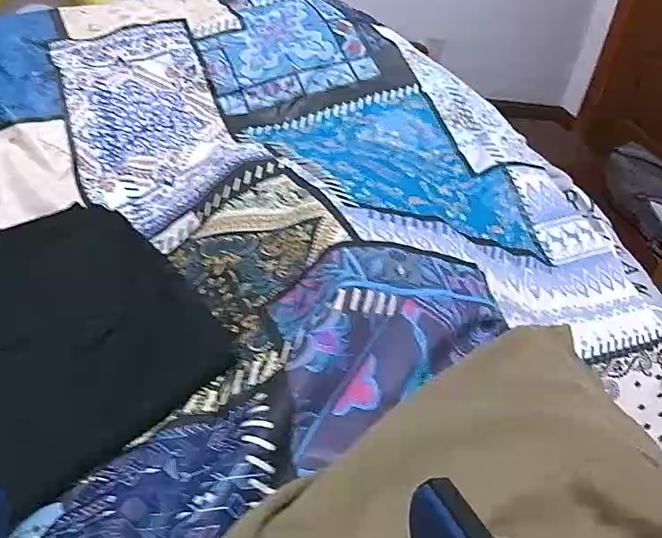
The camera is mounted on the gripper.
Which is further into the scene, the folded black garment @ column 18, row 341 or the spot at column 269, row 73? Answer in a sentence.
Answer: The spot at column 269, row 73 is more distant.
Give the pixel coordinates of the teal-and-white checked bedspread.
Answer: There isn't a teal-and-white checked bedspread in this view.
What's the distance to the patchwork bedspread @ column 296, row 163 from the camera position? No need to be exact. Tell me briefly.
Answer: Looks like 43 cm.
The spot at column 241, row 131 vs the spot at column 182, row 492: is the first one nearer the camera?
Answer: No.
